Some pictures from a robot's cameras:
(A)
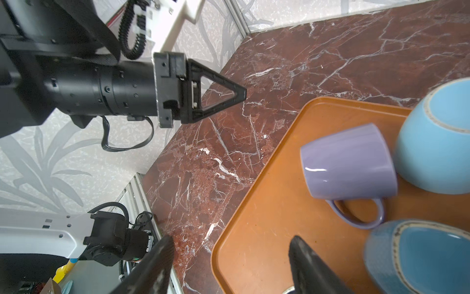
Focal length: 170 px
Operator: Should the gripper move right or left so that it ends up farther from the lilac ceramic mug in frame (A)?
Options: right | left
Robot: left
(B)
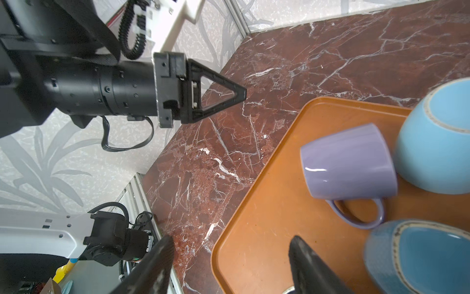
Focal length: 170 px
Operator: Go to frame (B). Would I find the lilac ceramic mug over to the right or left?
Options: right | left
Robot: right
